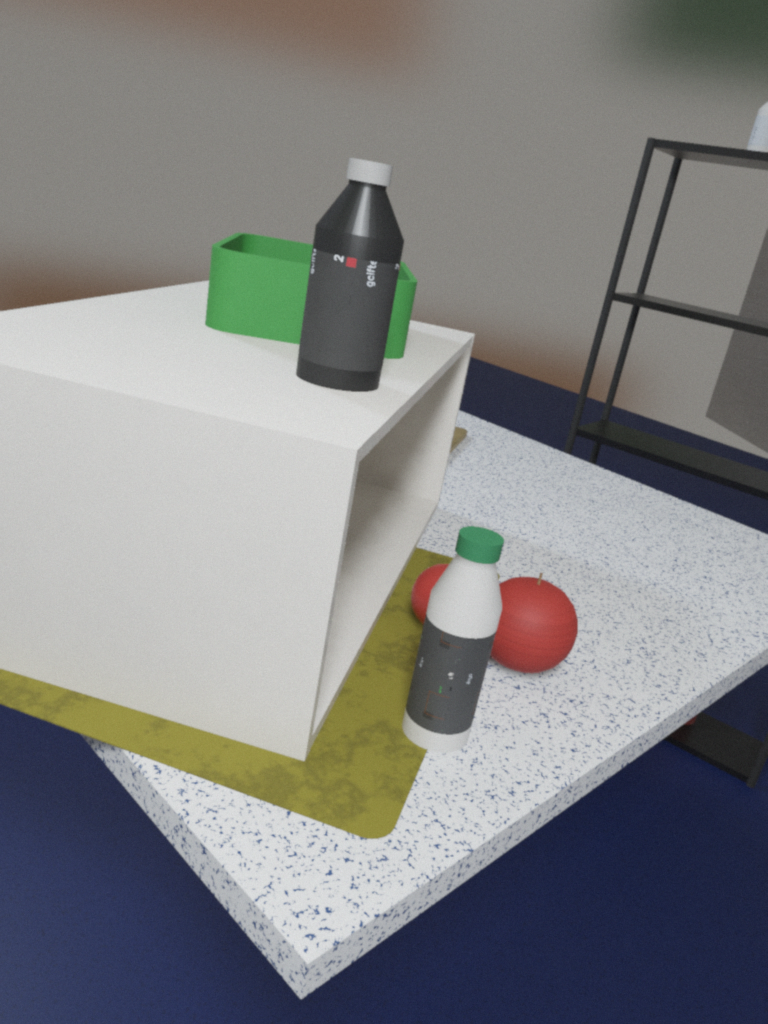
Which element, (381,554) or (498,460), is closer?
(381,554)

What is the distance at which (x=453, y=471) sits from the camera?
45.39 inches

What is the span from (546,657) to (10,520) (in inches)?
15.94

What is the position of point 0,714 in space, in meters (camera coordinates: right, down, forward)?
(-0.748, 0.395, 1.586)

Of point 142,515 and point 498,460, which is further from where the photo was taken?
point 498,460

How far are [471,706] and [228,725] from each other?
0.164 m

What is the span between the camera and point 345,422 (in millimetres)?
500

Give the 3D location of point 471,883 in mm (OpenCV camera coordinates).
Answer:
(150, 639, 1398)

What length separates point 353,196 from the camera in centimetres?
54.0

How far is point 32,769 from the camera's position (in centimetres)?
146.6

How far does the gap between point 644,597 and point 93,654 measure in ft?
1.875

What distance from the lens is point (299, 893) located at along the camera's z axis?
1.423 ft

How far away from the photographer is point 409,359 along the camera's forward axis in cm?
72.3

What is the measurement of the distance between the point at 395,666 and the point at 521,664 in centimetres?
10.1

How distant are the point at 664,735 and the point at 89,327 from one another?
564 millimetres

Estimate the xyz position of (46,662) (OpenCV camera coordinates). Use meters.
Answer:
(-0.230, 0.102, 0.553)

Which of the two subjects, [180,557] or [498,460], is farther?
[498,460]

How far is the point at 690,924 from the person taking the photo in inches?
55.05

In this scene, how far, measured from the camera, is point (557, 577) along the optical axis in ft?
2.869

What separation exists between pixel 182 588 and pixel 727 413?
544.3 cm

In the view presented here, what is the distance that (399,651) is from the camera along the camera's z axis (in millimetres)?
676

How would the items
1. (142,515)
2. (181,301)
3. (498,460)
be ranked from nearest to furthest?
(142,515), (181,301), (498,460)

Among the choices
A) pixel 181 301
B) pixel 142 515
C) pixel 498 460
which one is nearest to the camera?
pixel 142 515
